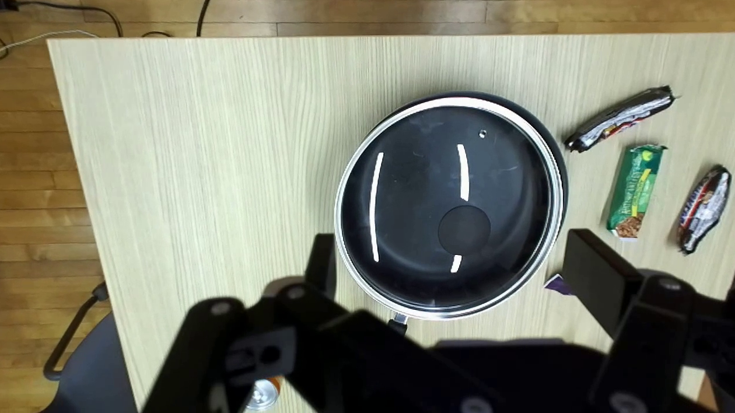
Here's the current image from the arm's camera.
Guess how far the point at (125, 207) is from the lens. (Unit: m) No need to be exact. The depth is 0.56 m.
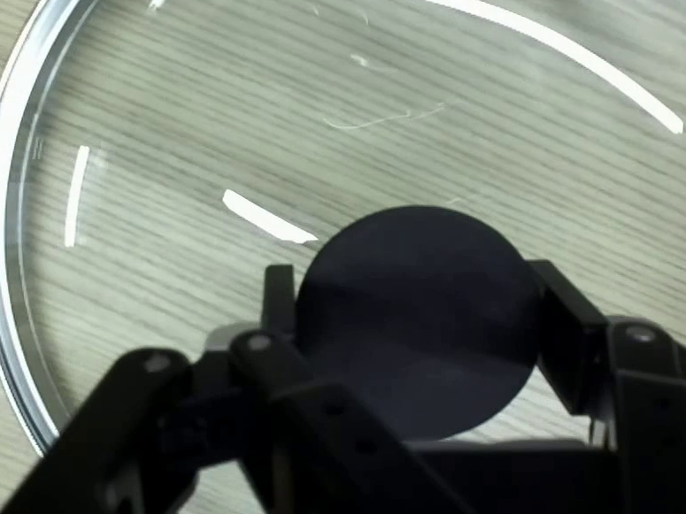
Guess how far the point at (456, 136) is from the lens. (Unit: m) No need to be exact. The depth is 0.23 m.
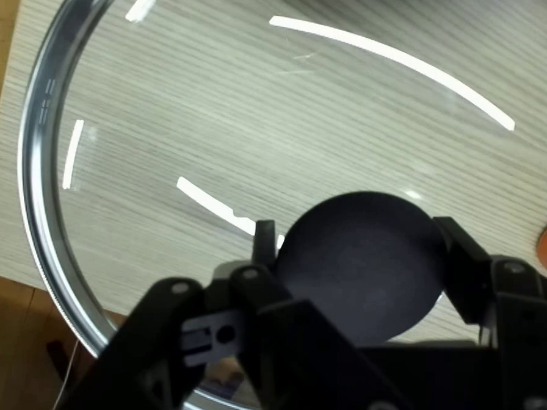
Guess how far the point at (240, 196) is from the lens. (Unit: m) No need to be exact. The depth is 0.33 m.
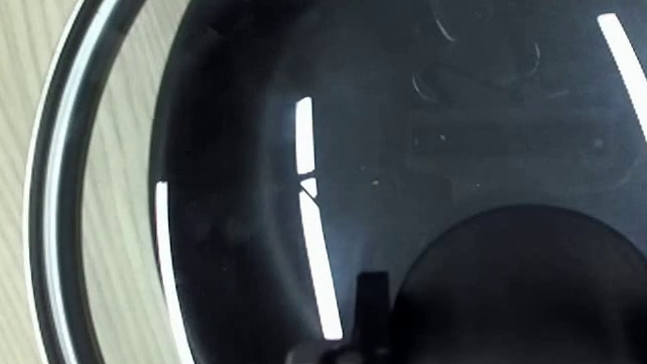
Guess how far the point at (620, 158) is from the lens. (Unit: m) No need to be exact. The depth is 0.28 m.
